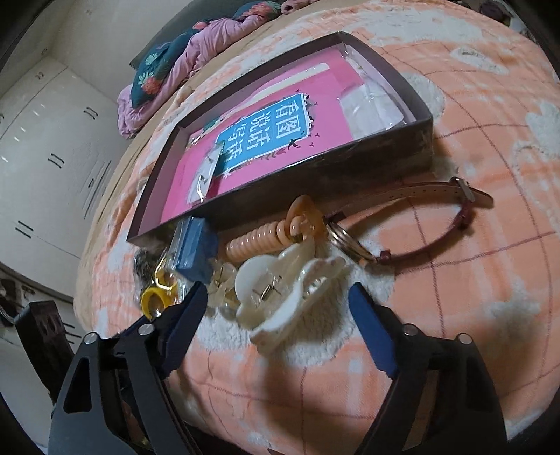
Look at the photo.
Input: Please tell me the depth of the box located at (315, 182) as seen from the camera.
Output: 11.9 centimetres
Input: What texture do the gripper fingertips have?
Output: Ridged, with small bumps
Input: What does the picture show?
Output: A robot gripper reaching toward a pile of small items, including glasses, beside a pink-lined box on a patterned cloth.
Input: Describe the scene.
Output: A dark-rimmed box with a pink interior and a blue label sits on a peach and white patterned cloth. Next to it is a pile of small items, including a pair of glasses, a tan ridged object and a blue item. Black ridged gripper fingers reach in from the bottom edge, and a white cabinet stands in the background on the left.
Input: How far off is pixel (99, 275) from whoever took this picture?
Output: 37.1 centimetres
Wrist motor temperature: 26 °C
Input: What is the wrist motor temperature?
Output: 26 °C
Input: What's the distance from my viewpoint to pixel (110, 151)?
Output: 183.1 centimetres
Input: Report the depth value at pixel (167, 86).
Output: 108.0 centimetres
